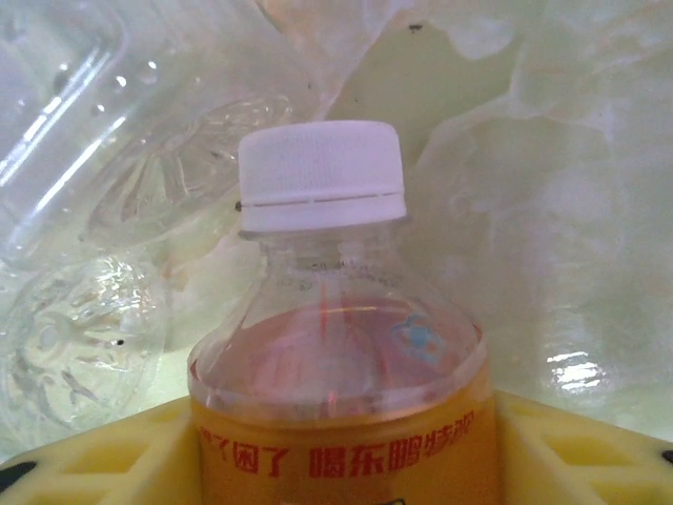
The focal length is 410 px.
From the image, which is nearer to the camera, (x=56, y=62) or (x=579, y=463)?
(x=579, y=463)

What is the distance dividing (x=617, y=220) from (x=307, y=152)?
75 millimetres

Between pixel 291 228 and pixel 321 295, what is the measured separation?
0.46 inches

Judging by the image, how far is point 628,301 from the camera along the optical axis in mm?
96

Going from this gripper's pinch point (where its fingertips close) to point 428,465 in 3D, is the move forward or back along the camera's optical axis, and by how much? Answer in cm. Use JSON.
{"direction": "back", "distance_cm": 3.4}

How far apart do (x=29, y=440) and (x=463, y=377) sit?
0.164 metres

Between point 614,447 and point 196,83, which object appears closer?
point 614,447

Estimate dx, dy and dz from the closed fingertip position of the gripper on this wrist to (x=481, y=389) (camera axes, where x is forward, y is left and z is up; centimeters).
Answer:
(-2.4, -2.2, 1.3)

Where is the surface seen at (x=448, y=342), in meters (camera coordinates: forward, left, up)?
(0.068, -0.018, -0.015)

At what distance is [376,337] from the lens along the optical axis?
0.063 metres

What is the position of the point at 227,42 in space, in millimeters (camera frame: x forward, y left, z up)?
(104, 29, 54)

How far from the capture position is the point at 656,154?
0.089 m

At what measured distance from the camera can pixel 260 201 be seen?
6.7 centimetres

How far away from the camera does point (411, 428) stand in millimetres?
57

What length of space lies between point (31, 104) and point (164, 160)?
0.152ft

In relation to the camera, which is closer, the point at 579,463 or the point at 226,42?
the point at 579,463

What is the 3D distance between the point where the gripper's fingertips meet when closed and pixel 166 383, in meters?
0.067

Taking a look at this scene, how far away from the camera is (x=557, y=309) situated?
3.92 inches

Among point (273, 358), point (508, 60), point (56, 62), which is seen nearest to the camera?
point (273, 358)

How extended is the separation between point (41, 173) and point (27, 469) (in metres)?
0.094

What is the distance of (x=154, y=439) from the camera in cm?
7.1

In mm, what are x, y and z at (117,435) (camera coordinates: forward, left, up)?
(73, 40, -33)

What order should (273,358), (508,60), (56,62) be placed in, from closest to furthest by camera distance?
(273,358)
(508,60)
(56,62)

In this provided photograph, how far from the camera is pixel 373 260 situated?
0.071 metres

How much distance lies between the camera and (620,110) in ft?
0.290

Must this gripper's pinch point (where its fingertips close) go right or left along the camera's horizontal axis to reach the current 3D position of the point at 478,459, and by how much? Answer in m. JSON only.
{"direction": "right", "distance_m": 0.022}

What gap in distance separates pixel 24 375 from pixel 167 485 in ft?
0.362
